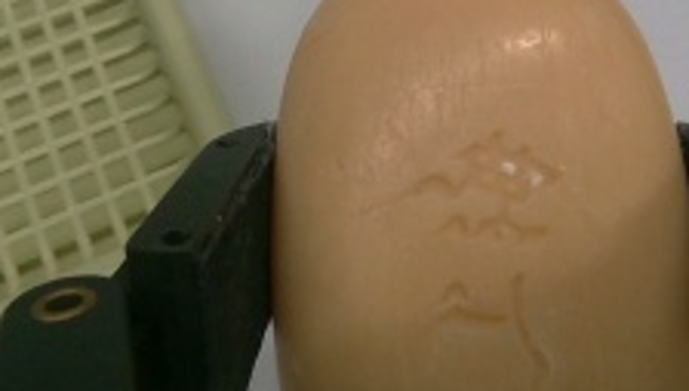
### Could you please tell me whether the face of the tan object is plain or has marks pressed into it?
It has marks pressed into it

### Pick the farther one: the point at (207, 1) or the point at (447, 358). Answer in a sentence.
The point at (207, 1), it's more distant.

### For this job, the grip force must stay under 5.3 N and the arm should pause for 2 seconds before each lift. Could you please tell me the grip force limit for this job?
5.3 N

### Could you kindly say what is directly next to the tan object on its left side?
A black gripper jaw

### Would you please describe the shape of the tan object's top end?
Rounded

